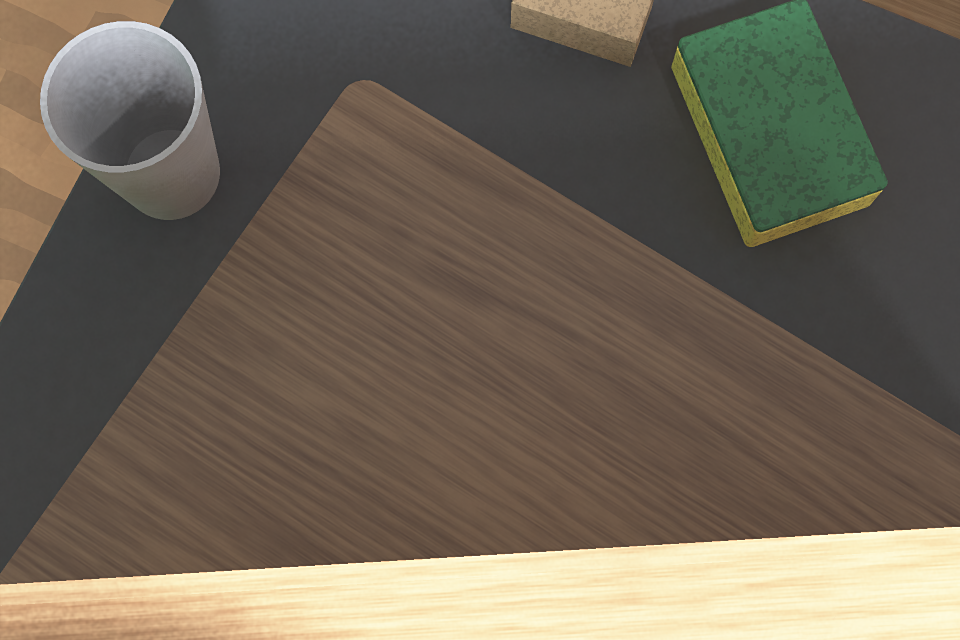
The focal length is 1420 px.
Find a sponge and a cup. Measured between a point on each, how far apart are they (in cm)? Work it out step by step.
Sponge: at (777, 122), depth ≈ 69.7 cm
Cup: at (134, 117), depth ≈ 70.6 cm
Difference across the image ≈ 31.7 cm
Depth difference = 70.6 − 69.7 = 0.9 cm
Distance = √(difference across the image² + depth difference²) = √(31.7² + 0.9²) = 31.7 cm
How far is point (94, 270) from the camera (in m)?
0.71
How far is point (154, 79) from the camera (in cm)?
67.8
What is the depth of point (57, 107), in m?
0.64
